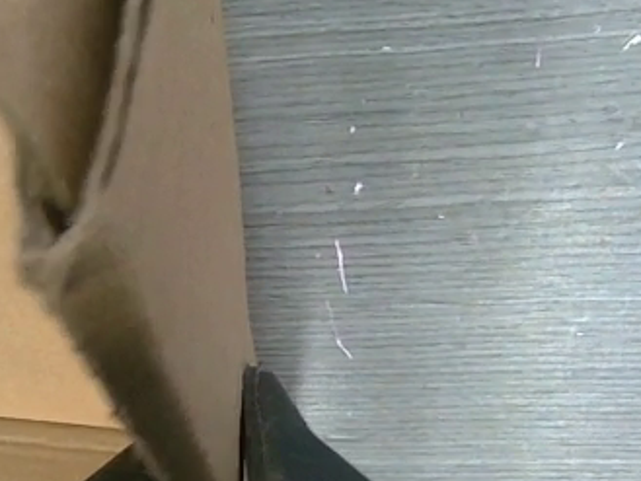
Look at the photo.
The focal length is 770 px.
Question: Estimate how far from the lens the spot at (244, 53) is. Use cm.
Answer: Around 23.4 cm

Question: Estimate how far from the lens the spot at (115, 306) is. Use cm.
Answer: Around 6.2 cm

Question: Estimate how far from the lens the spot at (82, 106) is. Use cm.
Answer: Around 6.3 cm

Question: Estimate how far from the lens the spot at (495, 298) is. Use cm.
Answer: Around 24.1 cm

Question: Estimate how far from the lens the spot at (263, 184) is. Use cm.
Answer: Around 23.9 cm

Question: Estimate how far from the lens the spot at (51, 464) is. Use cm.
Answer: Around 20.5 cm

